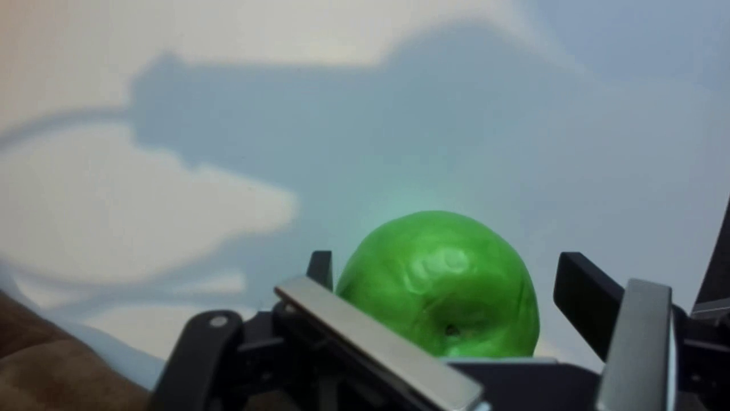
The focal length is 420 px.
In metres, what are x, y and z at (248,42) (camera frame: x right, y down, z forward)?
(-0.051, -0.072, 0.182)

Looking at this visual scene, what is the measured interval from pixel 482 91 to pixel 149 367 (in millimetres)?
212

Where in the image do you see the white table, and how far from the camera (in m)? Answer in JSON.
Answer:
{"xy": [570, 165], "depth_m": 0.206}

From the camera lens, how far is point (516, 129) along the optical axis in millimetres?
200

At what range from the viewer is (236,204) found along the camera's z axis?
0.197m

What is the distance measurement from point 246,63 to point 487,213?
0.133 m

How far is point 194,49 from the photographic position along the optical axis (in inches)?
7.12

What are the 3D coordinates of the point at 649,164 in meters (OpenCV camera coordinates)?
(0.141, -0.022, 0.208)

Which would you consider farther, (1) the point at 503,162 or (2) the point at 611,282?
(1) the point at 503,162

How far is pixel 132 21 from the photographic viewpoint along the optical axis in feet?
0.579

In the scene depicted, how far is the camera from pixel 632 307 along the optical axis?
4.27 inches

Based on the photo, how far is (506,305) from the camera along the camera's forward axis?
0.137 meters

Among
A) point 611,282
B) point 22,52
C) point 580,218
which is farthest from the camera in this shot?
point 580,218

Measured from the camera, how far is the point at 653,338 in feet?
0.308

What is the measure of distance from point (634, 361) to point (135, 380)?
0.221 metres

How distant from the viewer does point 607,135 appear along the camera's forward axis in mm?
204

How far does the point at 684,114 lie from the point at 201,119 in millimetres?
229

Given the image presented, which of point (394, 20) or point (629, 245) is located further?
point (629, 245)
